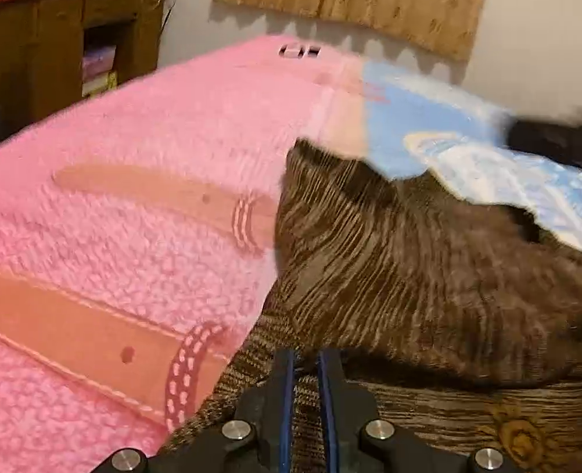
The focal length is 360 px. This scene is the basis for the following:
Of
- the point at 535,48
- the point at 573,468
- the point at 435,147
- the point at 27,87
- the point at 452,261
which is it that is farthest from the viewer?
the point at 535,48

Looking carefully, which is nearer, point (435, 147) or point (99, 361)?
point (99, 361)

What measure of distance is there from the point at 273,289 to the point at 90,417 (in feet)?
0.329

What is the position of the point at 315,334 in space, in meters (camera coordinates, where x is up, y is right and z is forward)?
(-0.041, 0.010, 0.147)

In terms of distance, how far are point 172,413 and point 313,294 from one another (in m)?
0.083

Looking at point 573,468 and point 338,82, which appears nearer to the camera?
point 573,468

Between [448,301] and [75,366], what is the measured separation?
182 millimetres

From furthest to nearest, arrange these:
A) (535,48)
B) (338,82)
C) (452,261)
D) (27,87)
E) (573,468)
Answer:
(535,48), (27,87), (338,82), (452,261), (573,468)

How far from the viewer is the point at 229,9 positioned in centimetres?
168.7

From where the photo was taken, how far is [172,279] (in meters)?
0.159

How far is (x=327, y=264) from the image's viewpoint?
18.3cm

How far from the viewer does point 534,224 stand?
0.911 ft

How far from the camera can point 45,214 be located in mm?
171

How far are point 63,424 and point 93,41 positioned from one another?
1.846 metres

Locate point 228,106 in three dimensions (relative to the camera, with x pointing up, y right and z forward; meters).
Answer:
(0.141, -0.067, 0.363)

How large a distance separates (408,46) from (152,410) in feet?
6.718

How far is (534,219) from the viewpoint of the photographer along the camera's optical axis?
0.282 metres

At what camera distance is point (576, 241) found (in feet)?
1.041

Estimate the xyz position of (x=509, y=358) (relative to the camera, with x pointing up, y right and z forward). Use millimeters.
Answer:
(-63, 116, 156)

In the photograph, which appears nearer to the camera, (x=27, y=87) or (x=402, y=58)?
(x=27, y=87)

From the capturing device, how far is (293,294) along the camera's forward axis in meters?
0.164

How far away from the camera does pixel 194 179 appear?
0.749 ft

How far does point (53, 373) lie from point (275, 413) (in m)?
0.089
